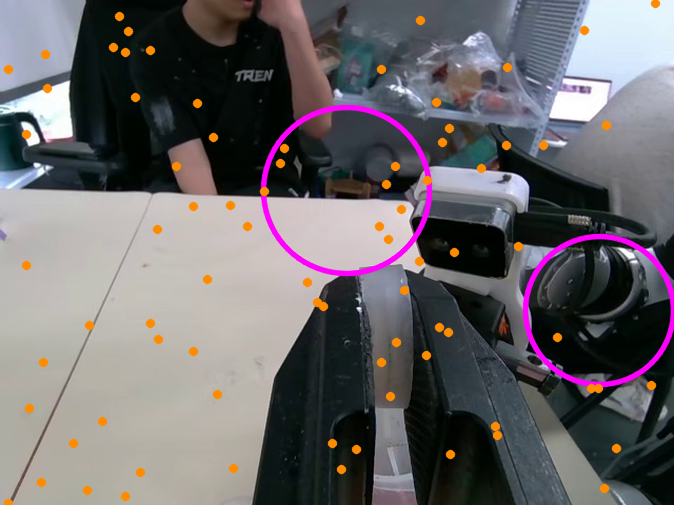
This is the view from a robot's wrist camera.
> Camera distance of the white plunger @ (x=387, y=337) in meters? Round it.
0.08m from the camera.
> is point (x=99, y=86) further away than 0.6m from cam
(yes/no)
yes
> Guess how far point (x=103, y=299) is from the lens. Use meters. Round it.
Point (x=103, y=299) sits about 0.38m away.
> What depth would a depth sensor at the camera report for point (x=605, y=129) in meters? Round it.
The camera is 0.89m from point (x=605, y=129).
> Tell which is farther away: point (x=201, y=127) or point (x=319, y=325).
Point (x=201, y=127) is the farther one.
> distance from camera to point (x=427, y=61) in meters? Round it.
Approximately 1.40m.
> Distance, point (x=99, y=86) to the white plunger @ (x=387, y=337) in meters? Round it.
About 1.18m.
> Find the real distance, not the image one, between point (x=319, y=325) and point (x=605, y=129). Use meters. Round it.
It's about 1.04m.
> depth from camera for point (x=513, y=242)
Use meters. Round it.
The camera is 0.17m from point (x=513, y=242).
